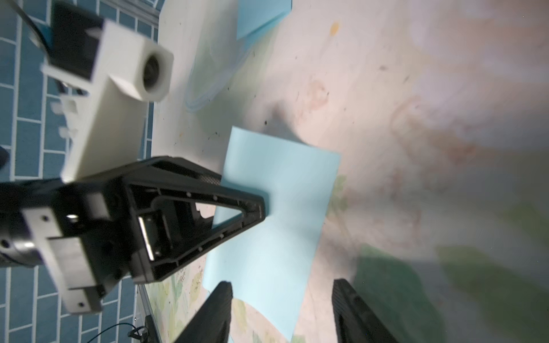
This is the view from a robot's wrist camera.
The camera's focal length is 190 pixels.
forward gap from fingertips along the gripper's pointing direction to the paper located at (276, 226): 4 cm.
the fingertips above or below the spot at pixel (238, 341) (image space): Above.
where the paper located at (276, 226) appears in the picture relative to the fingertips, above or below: Above.
